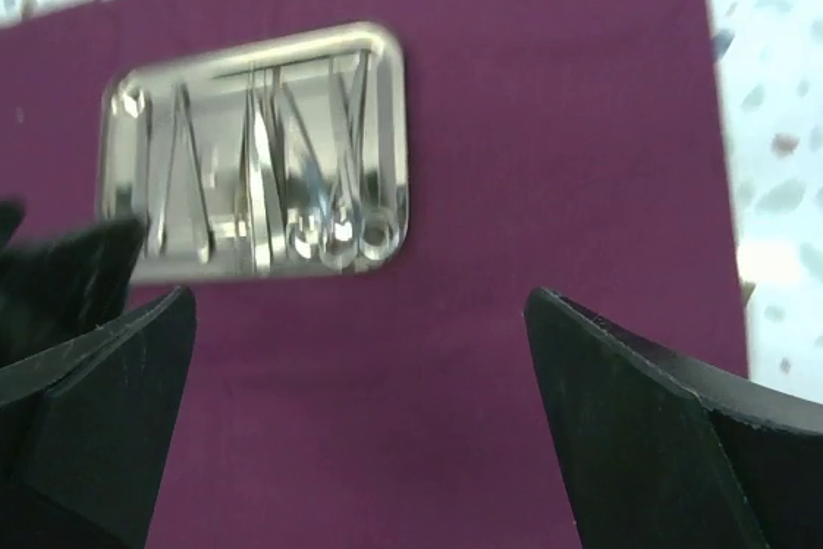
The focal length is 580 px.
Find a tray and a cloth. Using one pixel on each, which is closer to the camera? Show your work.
Tray: at (257, 154), depth ≈ 40.9 cm
Cloth: at (361, 433), depth ≈ 35.4 cm
Compare the depths: 35.4 < 40.9
Closer to the camera: cloth
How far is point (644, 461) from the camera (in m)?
0.09
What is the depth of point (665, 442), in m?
0.08
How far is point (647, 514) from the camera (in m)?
0.09
